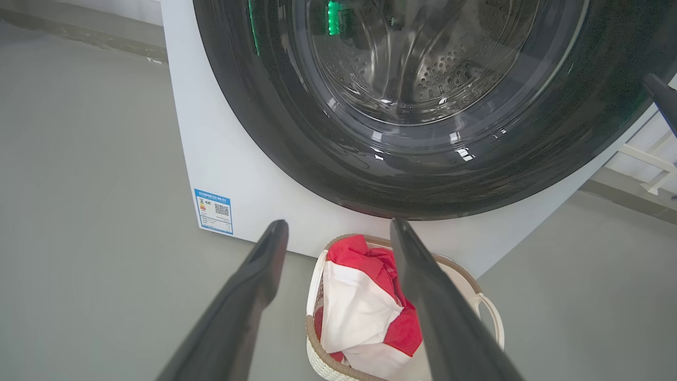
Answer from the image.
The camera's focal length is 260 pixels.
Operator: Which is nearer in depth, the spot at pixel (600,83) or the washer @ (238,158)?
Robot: The spot at pixel (600,83).
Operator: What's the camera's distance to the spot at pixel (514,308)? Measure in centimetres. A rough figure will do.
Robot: 64 cm.
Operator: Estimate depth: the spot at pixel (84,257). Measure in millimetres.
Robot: 411 mm.
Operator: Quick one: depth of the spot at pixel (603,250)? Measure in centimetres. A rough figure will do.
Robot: 98 cm.
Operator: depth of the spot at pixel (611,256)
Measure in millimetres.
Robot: 965 mm.
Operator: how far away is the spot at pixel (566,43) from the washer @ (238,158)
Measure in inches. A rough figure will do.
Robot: 17 in.
